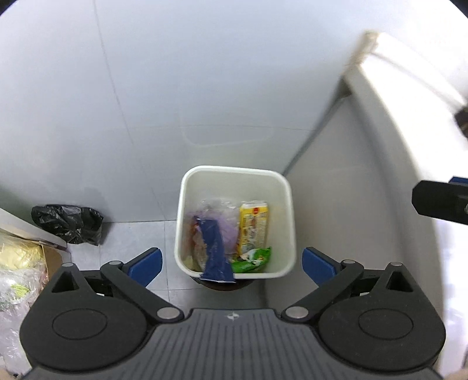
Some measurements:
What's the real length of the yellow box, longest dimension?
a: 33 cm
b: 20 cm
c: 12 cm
c: 12 cm
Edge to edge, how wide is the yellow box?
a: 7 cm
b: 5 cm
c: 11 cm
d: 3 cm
a: 7 cm
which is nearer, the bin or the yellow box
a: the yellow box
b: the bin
b: the bin
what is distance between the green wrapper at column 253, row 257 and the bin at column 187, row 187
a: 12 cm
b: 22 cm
b: 22 cm
